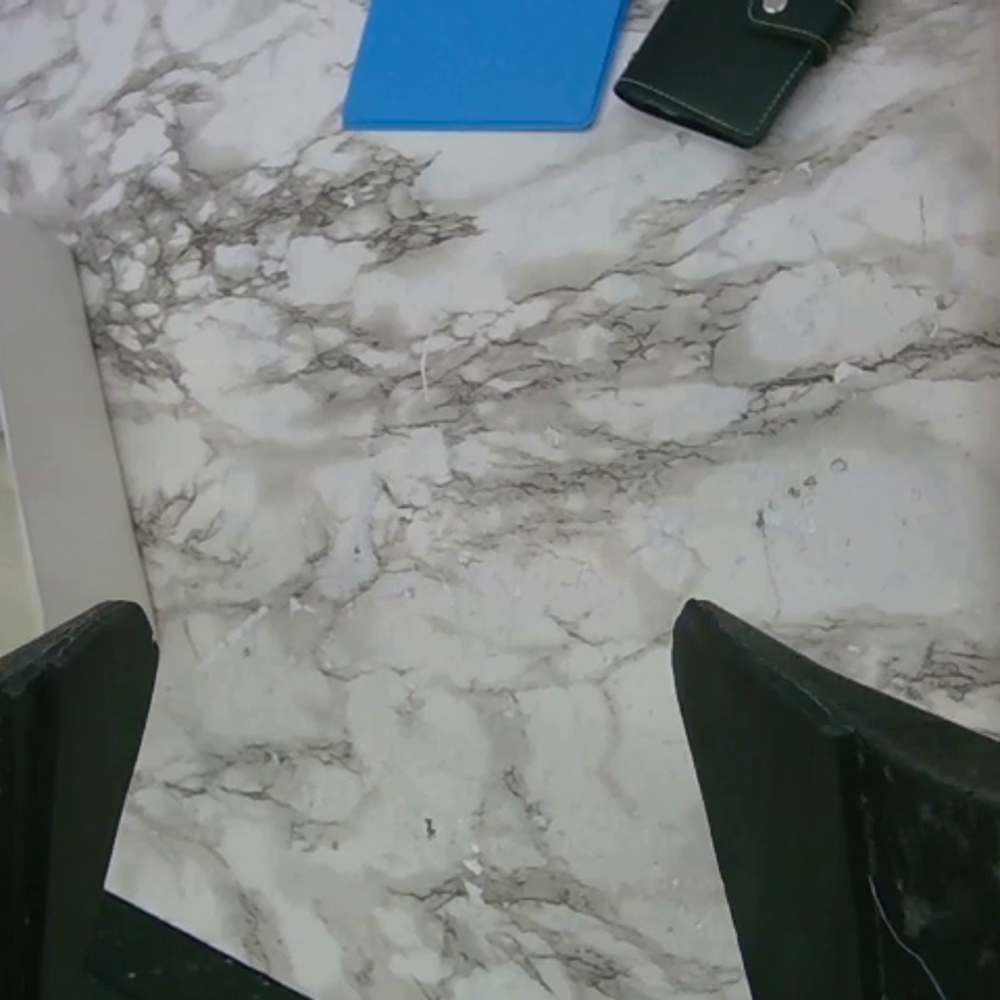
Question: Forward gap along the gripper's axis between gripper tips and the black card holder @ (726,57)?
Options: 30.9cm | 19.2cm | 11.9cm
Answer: 30.9cm

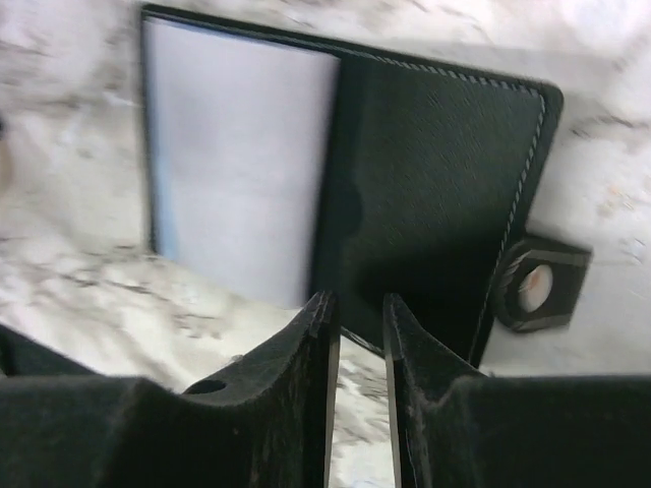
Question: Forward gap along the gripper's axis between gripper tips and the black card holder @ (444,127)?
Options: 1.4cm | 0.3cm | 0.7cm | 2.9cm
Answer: 2.9cm

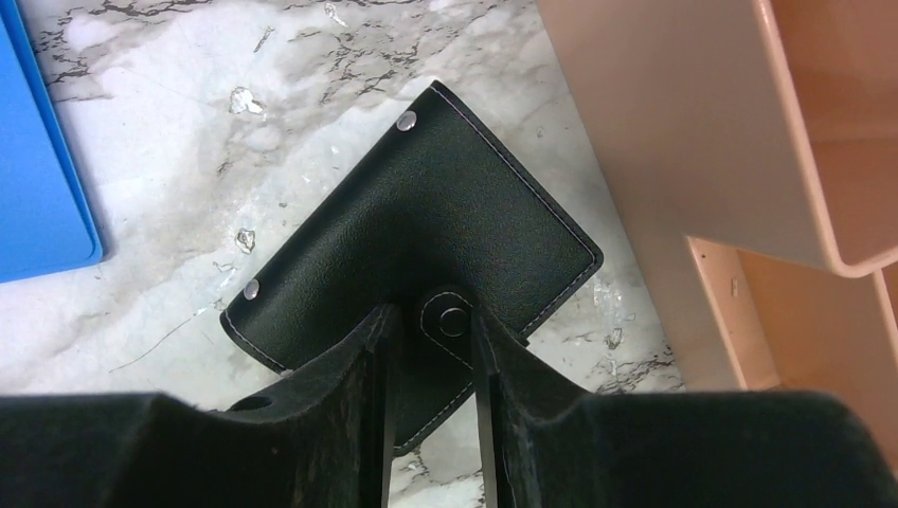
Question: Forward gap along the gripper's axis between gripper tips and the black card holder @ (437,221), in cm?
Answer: 2.1cm

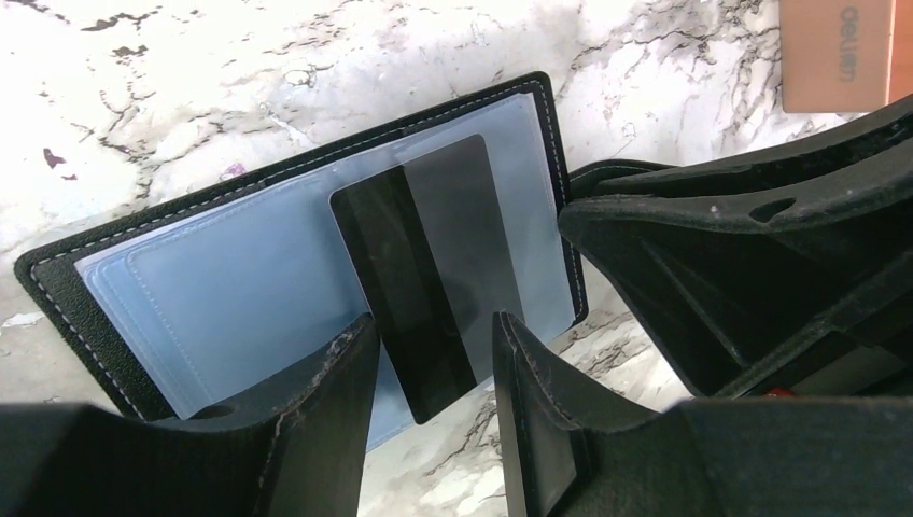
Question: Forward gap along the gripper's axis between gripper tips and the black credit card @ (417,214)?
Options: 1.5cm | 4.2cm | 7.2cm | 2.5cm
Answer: 2.5cm

